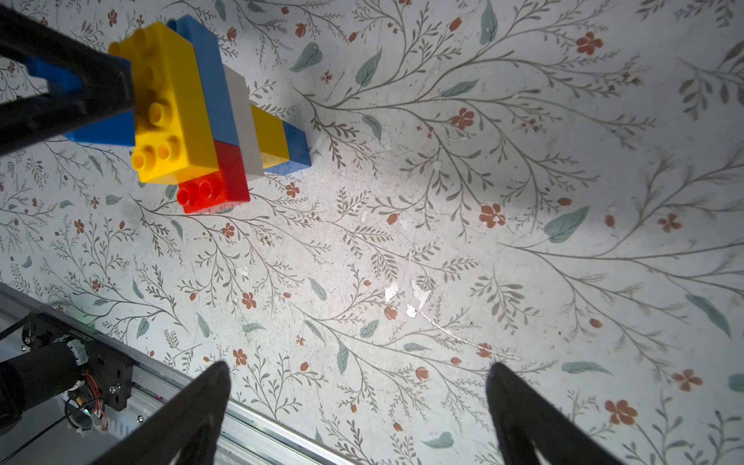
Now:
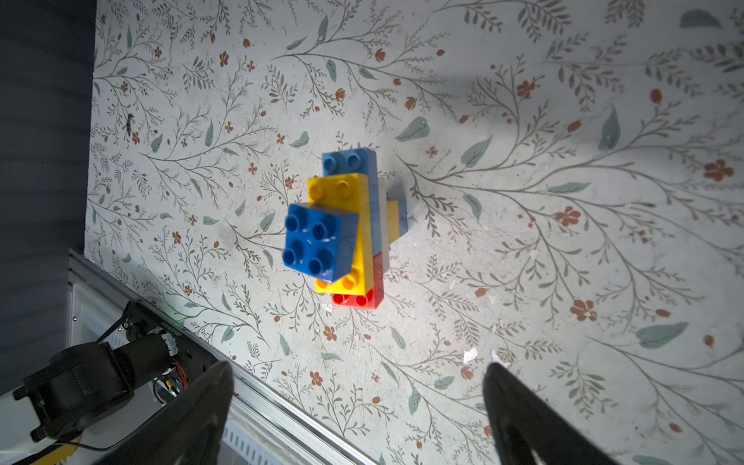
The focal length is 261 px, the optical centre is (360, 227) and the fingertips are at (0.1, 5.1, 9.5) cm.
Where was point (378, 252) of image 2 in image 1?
[228, 141]
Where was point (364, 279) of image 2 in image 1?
[188, 149]
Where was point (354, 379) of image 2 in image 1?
[279, 348]
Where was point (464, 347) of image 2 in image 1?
[384, 284]
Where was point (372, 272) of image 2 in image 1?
[214, 154]
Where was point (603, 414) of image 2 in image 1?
[526, 325]
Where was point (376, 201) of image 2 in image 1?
[219, 79]
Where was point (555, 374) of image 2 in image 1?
[475, 292]
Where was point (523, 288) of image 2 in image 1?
[432, 205]
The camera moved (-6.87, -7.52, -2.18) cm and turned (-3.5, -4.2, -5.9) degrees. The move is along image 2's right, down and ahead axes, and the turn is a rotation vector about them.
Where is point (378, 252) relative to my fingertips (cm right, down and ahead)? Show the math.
Match in image 1: (228, 141)
Lens distortion: small
Without the rotation = (228, 141) rotated by (3.5, 4.2, 5.9) degrees = (259, 114)
Disparity in y = 114 - 252 = -138 px
Pixels from centre = 114 - 227 = -113 px
Depth = (focal length · move down - pixels from centre · move ahead) / disparity = (261 · (-7.52) - (-113) · (-2.18)) / (-138) = (-1962.72 - 246.34) / (-138) = -2209.06 / (-138) = 16.0 cm
Right of the camera = (x - centre x) · depth / focal length = (378 - 360) · 16.0 / 261 = 1.1 cm
Down from the camera = (y - centre y) · depth / focal length = (252 - 227) · 16.0 / 261 = 1.5 cm
Offset = (right, down, depth) - fingertips = (1.1, 1.5, 16.0) - (0.1, 5.1, 9.5) = (1.0, -3.6, 6.5) cm
If I closed now, would that point be between the fingertips? no
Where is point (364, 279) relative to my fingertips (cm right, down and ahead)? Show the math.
Match in image 1: (188, 149)
Lens distortion: small
Without the rotation = (188, 149) rotated by (3.5, 4.2, 5.9) degrees = (220, 119)
Disparity in y = 119 - 279 = -160 px
Pixels from centre = 119 - 227 = -108 px
Depth = (focal length · move down - pixels from centre · move ahead) / disparity = (261 · (-7.52) - (-108) · (-2.18)) / (-160) = (-1962.72 - 235.44) / (-160) = -2198.16 / (-160) = 13.7 cm
Right of the camera ≈ 0.2 cm
Down from the camera ≈ 2.5 cm
Offset = (right, down, depth) - fingertips = (0.2, 2.5, 13.7) - (0.1, 5.1, 9.5) = (0.1, -2.6, 4.2) cm
If I closed now, would that point be between the fingertips? no
